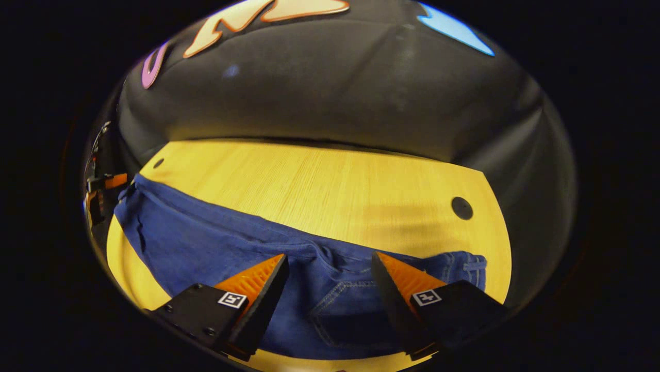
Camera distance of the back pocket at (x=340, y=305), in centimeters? approximately 13.8 centimetres
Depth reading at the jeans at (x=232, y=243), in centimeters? approximately 18.9 centimetres
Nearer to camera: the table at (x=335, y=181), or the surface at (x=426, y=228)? the surface at (x=426, y=228)
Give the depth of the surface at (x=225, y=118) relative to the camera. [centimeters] approximately 31.3 centimetres
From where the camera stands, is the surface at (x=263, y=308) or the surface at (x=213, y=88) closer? the surface at (x=263, y=308)
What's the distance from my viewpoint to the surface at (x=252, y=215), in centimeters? approximately 22.0 centimetres
